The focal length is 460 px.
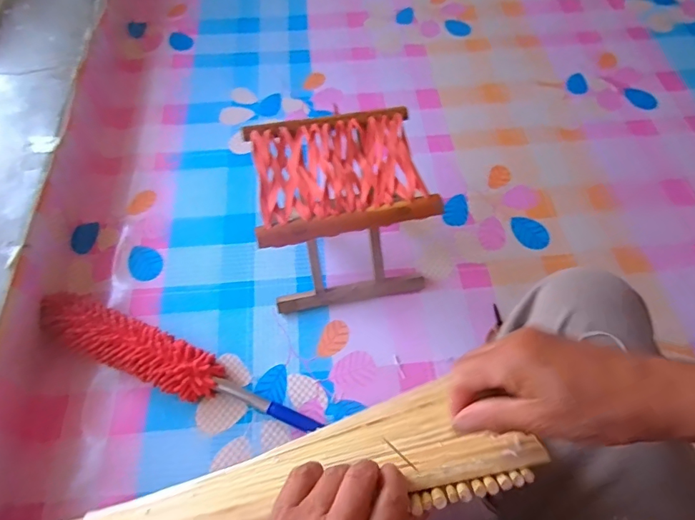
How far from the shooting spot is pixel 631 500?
0.366 m

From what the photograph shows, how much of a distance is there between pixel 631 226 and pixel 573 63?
1.628 feet

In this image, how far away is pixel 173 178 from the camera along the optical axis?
39.50 inches

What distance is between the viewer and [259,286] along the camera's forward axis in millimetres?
894

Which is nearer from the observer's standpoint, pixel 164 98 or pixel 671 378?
pixel 671 378

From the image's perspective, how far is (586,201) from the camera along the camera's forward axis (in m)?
0.985

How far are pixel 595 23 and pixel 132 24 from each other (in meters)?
1.235

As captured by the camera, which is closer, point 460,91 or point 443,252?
point 443,252

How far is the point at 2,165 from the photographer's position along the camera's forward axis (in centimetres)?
83.3

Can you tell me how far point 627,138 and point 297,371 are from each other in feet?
2.929

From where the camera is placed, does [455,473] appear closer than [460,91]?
Yes

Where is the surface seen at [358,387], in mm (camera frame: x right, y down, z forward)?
(19, 223, 800)

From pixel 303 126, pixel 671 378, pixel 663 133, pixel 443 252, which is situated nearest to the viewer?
pixel 671 378

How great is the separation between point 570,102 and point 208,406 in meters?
1.079

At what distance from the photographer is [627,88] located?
112.7 cm

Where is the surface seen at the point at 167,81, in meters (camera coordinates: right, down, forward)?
(-0.447, -0.444, 1.139)

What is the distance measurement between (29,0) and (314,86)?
666 mm

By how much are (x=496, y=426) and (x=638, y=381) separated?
3.11 inches

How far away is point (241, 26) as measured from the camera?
1.255 metres

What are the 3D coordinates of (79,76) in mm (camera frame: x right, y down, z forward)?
(-557, -380, 950)

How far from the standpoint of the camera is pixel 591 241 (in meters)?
0.950

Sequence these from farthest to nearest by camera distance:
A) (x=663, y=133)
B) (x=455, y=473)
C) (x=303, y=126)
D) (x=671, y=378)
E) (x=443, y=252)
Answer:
(x=663, y=133) → (x=443, y=252) → (x=303, y=126) → (x=455, y=473) → (x=671, y=378)

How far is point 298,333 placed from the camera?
85.4cm
